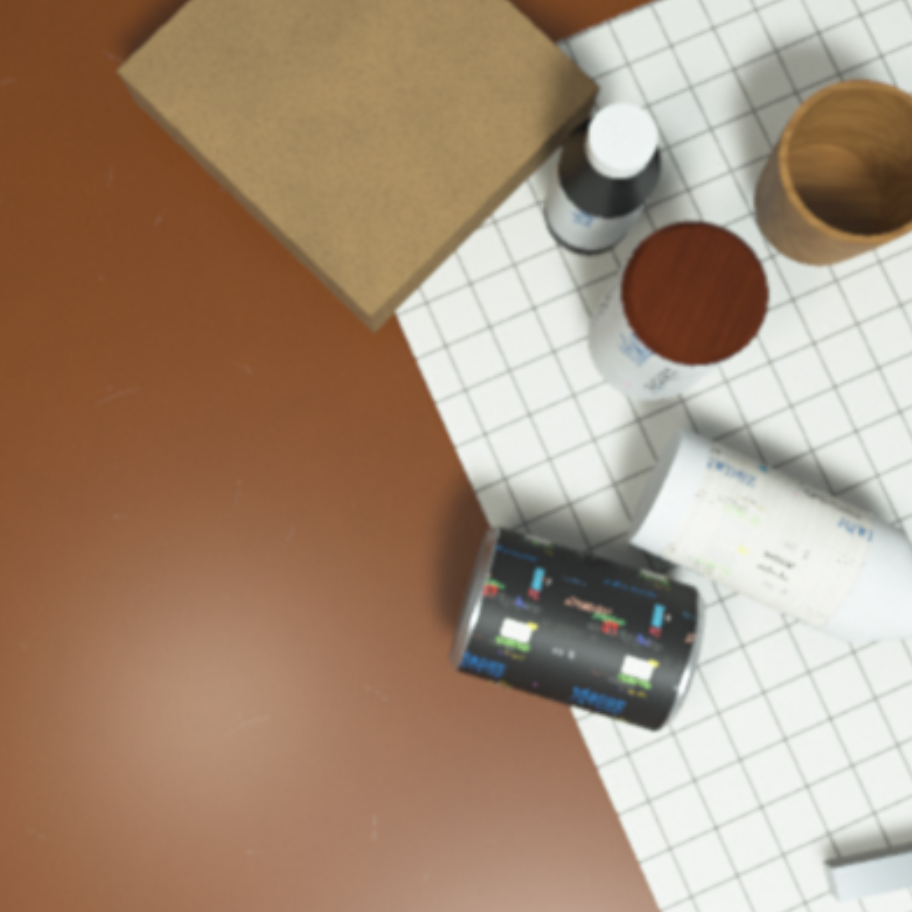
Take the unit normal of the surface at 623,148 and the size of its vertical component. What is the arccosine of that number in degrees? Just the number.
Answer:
0
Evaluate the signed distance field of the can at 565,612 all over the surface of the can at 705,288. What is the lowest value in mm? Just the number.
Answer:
87
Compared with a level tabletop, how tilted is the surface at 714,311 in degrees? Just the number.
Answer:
0
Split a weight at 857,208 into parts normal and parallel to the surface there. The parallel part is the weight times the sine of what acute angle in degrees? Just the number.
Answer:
0
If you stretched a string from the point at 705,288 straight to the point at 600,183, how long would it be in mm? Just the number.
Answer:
72
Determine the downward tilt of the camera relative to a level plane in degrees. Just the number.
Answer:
85
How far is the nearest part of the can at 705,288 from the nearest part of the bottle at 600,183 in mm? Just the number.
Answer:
19
